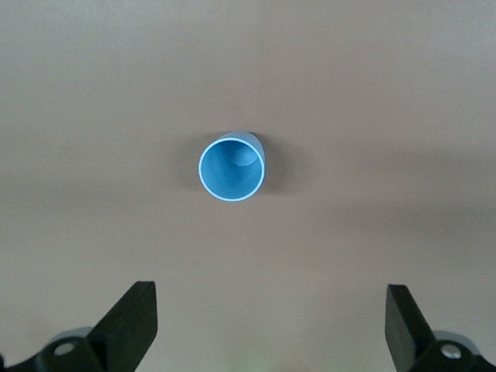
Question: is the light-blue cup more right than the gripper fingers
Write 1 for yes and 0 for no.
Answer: 0

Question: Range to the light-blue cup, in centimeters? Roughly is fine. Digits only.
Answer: 57

